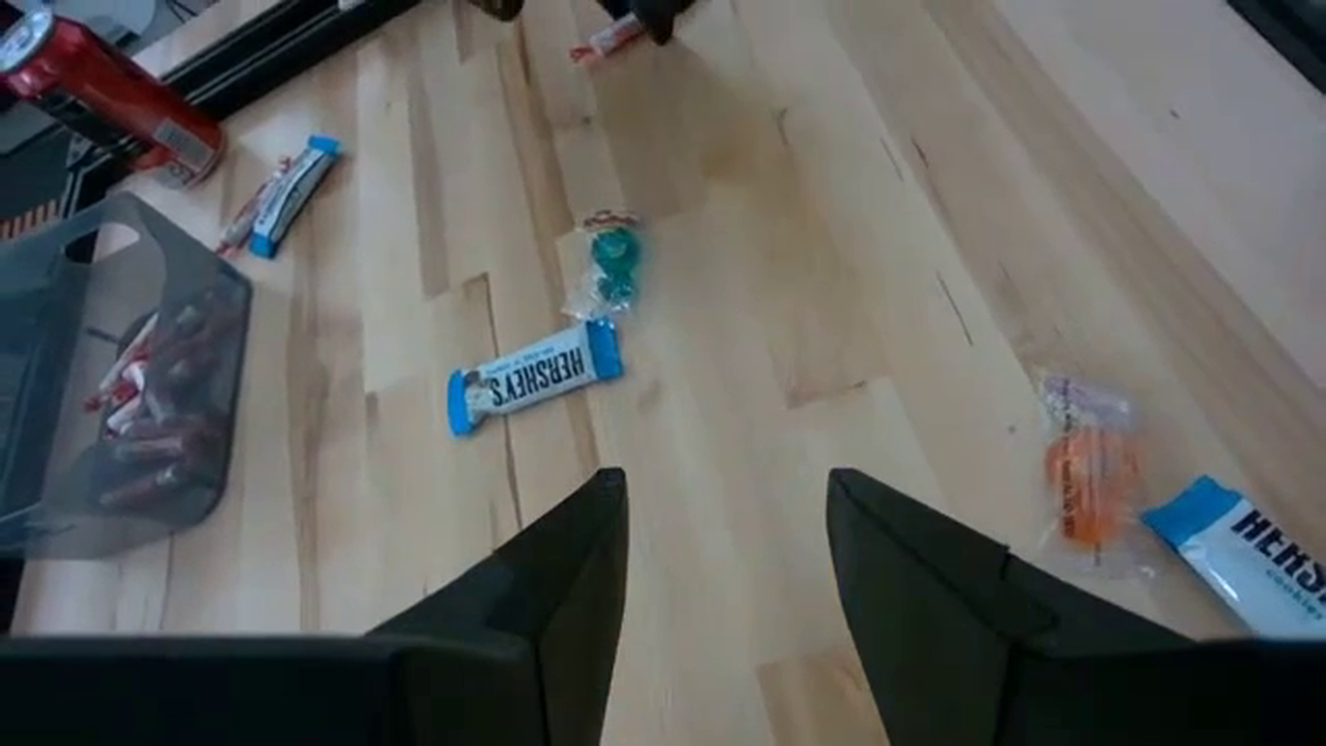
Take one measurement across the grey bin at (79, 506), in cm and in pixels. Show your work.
Physical size ≈ 20.9 cm
Opposite edges: (126, 195), (126, 548)
Size in the image = 548 − 195 = 353 px
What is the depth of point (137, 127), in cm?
47.9
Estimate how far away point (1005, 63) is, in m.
0.307
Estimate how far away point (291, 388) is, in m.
0.401
